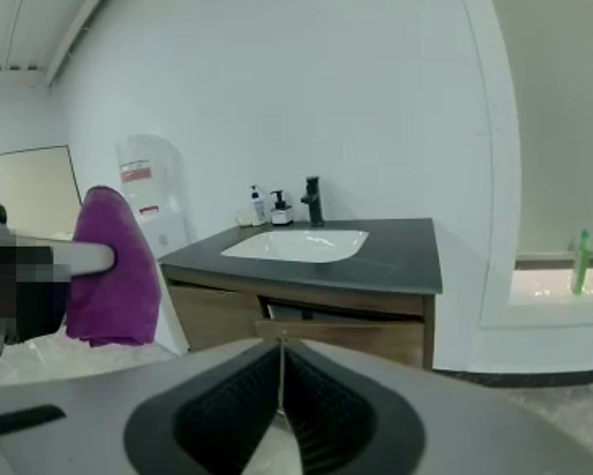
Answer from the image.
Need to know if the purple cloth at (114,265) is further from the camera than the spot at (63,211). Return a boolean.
False

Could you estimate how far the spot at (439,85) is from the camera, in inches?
26.1 inches

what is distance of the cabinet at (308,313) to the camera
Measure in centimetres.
55.6 centimetres

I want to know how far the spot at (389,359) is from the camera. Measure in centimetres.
48.7 centimetres

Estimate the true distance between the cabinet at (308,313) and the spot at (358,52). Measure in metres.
0.875 metres

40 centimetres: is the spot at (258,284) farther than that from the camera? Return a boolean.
True

